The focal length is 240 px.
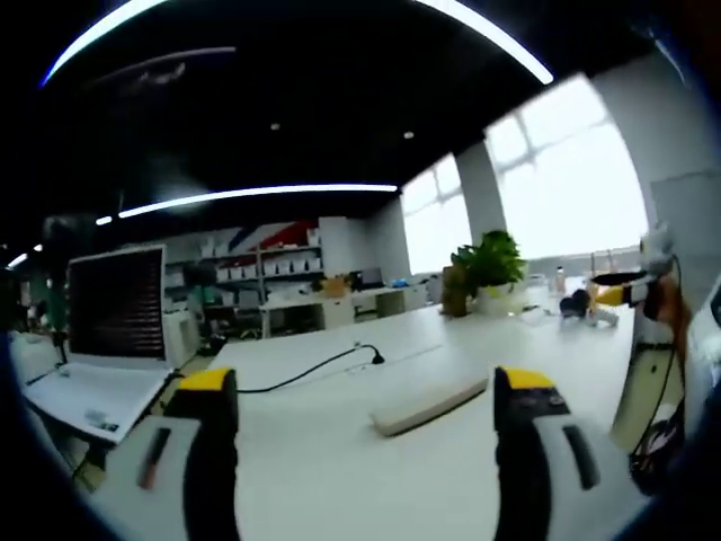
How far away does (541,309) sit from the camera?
836 millimetres

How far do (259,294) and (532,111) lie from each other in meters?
5.602

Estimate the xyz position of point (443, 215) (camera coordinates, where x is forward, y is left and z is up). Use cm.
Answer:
(364.8, -123.3, 86.6)

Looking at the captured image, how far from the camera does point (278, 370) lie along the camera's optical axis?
0.627 metres

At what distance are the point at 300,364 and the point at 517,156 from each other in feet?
9.884

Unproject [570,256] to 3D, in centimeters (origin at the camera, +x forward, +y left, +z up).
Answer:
(177.7, -210.8, 13.1)

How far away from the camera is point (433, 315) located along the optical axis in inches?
47.45

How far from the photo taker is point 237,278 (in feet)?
14.513

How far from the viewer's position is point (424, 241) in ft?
13.647

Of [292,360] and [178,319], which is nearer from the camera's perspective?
[292,360]

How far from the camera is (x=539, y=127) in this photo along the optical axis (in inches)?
70.35

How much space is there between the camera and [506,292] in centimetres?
91.0

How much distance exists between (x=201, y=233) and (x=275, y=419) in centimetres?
533.9

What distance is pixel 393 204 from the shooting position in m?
4.925

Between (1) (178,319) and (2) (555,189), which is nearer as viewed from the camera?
(2) (555,189)

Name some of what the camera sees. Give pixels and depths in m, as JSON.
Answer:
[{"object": "long flat pale cutlery case", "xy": [430, 404], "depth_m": 0.335}]

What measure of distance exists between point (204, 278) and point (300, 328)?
1760 millimetres

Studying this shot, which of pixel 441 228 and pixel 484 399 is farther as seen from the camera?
pixel 441 228
